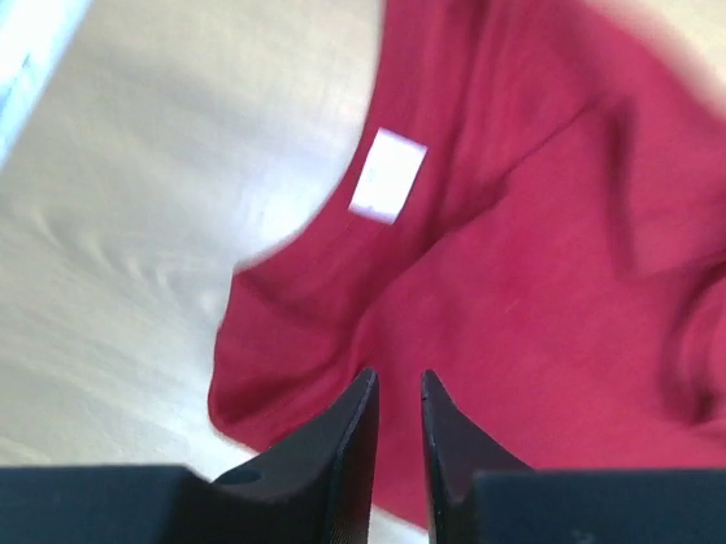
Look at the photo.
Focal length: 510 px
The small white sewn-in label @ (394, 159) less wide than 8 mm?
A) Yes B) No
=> B
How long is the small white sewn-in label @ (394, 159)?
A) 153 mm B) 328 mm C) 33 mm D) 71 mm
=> C
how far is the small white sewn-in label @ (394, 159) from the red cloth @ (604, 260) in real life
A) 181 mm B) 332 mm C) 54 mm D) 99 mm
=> D
